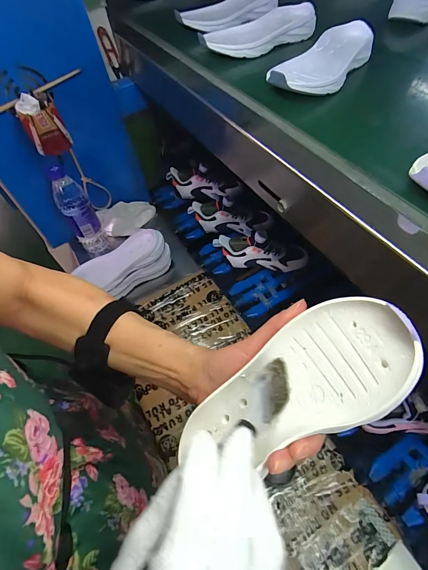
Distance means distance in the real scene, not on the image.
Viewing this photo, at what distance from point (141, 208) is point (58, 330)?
21.73 inches

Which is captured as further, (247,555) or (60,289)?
(60,289)

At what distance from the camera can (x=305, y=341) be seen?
25.4 cm

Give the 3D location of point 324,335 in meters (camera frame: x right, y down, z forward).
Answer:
(0.084, 0.038, 0.244)

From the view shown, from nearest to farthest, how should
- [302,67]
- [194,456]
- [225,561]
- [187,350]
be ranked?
[225,561]
[194,456]
[187,350]
[302,67]

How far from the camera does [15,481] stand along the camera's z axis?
0.183 m

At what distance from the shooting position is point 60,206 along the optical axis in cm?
70.1

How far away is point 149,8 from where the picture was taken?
73.5 centimetres

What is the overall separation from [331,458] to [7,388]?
48.2 cm

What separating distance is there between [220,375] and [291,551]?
0.355 m

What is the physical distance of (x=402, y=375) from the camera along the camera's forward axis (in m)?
0.200

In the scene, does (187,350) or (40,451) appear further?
(187,350)

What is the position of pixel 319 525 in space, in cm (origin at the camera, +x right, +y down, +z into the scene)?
(15.1, 34.2, 47.8)

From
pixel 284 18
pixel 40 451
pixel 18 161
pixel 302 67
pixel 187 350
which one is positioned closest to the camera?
pixel 40 451

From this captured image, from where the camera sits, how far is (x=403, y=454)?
54.2 cm

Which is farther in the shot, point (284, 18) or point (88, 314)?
point (284, 18)

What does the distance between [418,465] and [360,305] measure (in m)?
0.471

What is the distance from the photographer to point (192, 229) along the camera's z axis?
86.3cm

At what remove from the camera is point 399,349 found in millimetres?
203

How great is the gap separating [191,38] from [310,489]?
0.767m

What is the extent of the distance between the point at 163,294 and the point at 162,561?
0.572m

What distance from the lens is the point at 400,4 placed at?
52.4cm

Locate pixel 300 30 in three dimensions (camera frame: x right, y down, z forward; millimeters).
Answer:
(144, -423, 511)
